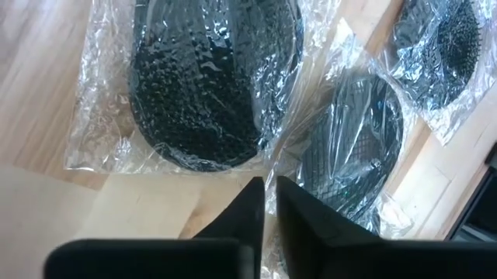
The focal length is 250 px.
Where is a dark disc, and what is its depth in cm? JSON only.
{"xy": [216, 54], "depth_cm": 10.9}
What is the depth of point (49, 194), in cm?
10.0
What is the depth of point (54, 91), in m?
0.092
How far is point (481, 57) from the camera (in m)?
0.201
